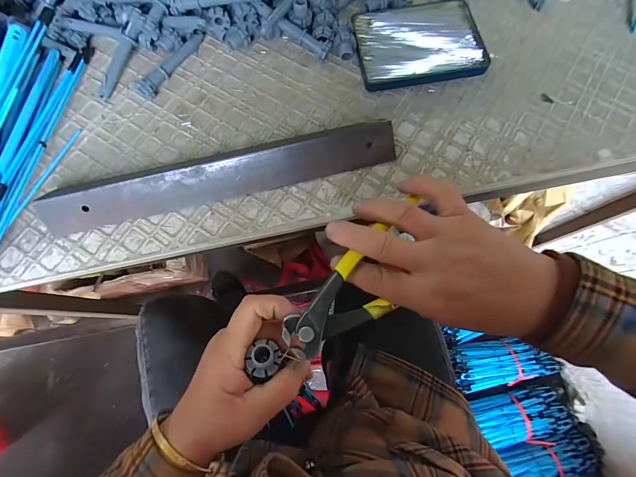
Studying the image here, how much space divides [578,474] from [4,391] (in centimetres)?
161.6

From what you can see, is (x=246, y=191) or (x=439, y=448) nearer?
(x=246, y=191)

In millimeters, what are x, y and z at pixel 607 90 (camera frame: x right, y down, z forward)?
(294, -150, 312)

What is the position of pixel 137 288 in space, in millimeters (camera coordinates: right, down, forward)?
(-527, 144, 922)

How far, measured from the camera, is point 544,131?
30.1cm

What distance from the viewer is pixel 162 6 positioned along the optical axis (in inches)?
12.24

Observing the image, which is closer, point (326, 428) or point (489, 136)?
point (489, 136)

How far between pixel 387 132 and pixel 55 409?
125.5 centimetres

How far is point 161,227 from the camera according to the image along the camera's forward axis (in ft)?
0.935

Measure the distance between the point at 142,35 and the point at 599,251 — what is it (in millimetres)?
976

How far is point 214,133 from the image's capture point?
31.2 centimetres

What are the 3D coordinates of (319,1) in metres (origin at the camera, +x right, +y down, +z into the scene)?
(0.002, -0.244, 0.318)

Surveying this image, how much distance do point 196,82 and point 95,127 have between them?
11.0 cm

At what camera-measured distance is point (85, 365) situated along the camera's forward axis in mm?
969

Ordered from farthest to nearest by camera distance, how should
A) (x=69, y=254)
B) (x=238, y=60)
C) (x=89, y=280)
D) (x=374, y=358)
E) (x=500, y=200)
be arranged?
(x=89, y=280), (x=500, y=200), (x=374, y=358), (x=238, y=60), (x=69, y=254)

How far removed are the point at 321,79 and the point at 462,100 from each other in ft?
0.476

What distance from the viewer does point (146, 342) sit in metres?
0.441

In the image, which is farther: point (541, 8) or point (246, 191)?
point (541, 8)

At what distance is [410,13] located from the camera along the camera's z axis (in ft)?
1.097

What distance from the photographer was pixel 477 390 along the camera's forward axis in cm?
85.0

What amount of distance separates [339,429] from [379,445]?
44mm

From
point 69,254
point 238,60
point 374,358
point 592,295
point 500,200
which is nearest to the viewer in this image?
point 592,295

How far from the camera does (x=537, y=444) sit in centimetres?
83.2
